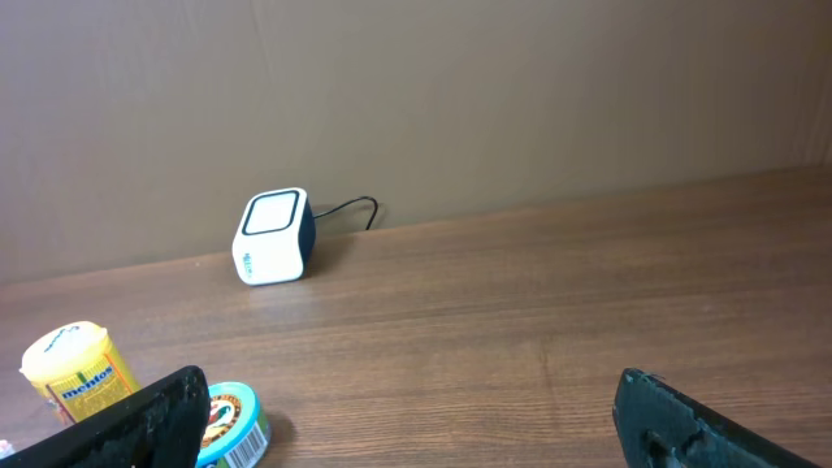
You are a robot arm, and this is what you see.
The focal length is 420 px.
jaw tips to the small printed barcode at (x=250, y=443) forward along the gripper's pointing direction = 0.134m
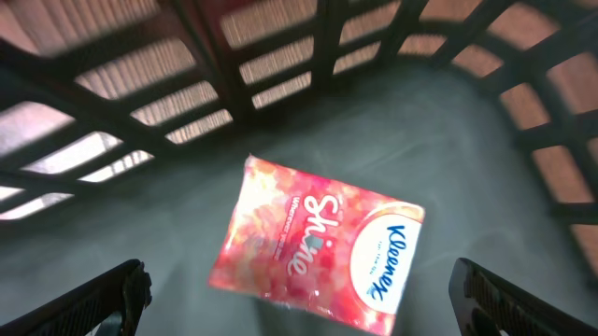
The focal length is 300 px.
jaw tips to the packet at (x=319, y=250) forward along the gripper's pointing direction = 0.016m
